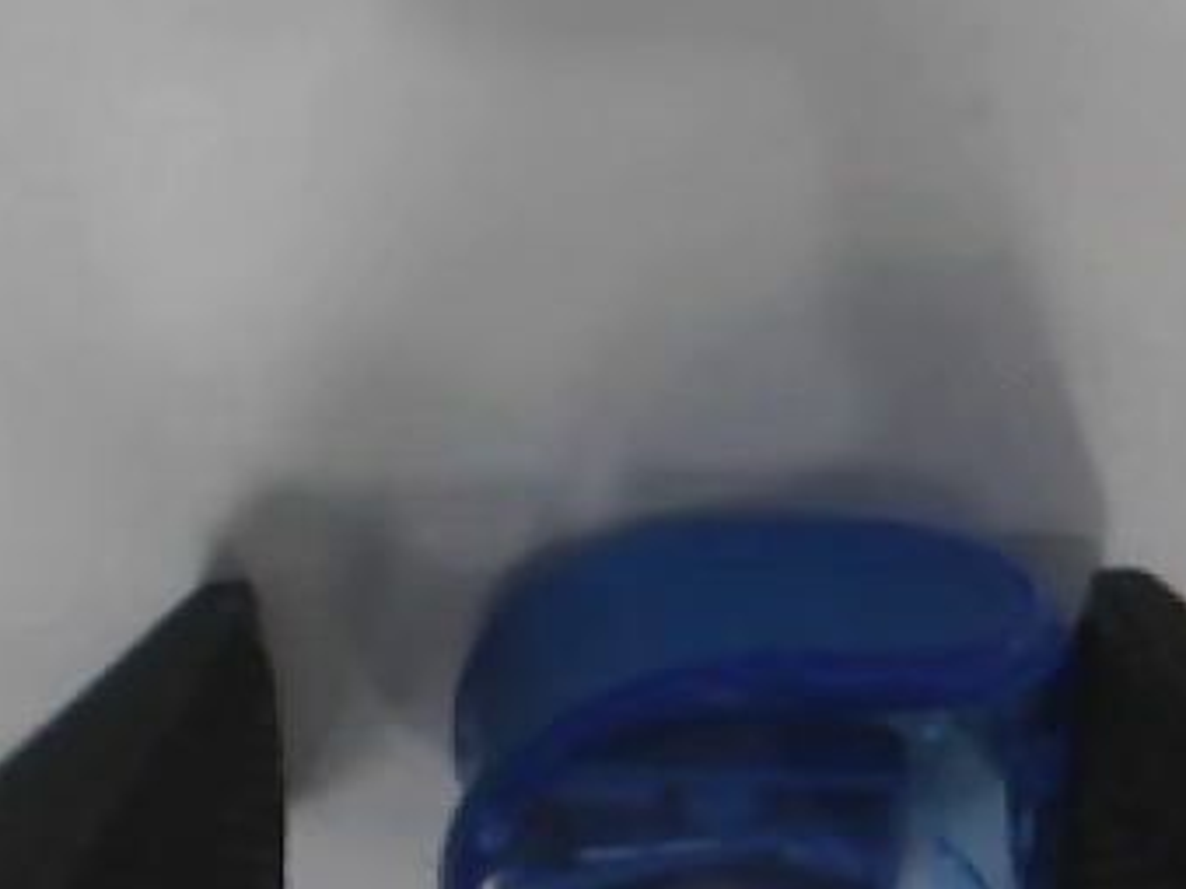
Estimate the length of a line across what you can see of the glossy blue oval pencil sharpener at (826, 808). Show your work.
Real size ≈ 3.7 cm
Opposite edges: (464, 778), (1050, 828)
Apparent size = √((1050 − 464)² + (828 − 778)²) = 588 px
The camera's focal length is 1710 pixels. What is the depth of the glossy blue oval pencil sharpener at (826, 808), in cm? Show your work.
Depth = focal length × real size ÷ apparent size = 1710 × 3.7 ÷ 588 = 10.8 cm
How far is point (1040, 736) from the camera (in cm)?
10.8
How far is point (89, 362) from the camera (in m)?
0.11
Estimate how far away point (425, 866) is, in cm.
12.7
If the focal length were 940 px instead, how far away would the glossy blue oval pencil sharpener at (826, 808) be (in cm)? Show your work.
Depth = focal length × real size ÷ apparent size = 940 × 3.7 ÷ 588 = 5.9 cm
